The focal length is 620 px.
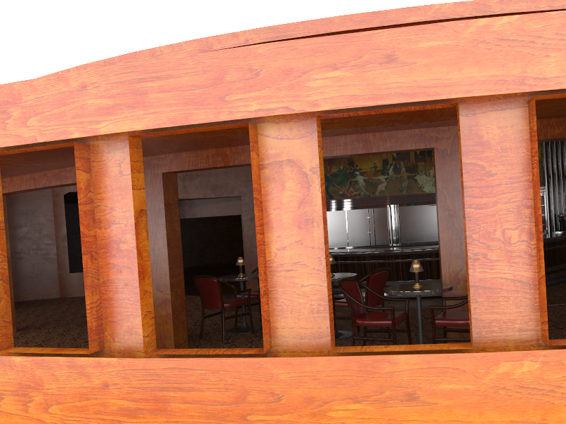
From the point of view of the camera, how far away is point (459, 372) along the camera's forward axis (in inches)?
139

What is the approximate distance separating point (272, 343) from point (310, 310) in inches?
13.3

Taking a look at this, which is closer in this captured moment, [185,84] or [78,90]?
[185,84]

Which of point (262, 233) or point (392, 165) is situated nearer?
point (262, 233)

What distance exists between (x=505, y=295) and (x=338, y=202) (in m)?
11.9

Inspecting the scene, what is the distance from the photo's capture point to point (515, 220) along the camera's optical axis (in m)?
3.68

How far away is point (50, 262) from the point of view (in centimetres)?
1406

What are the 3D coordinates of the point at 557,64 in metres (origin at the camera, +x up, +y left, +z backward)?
(0.83, -1.54, -3.44)

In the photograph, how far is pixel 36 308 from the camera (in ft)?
40.5

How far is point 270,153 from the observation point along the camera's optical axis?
4005 millimetres

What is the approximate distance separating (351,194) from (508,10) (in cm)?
962

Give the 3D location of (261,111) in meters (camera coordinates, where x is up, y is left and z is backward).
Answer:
(0.61, 0.13, -3.79)

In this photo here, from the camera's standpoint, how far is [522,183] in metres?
3.67

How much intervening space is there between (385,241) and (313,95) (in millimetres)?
12404

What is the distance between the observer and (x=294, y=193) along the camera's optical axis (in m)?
3.96

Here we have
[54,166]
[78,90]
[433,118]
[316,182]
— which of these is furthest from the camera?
[54,166]

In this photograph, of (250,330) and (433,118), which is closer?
(433,118)

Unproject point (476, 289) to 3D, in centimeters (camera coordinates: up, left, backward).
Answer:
(-47, -117, -372)

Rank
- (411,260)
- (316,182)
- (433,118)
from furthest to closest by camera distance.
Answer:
(411,260) > (433,118) > (316,182)

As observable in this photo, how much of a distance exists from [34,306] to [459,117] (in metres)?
11.1

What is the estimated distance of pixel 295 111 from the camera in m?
3.73

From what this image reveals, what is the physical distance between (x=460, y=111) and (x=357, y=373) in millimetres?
1691

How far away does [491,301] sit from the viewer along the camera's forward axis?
370 centimetres
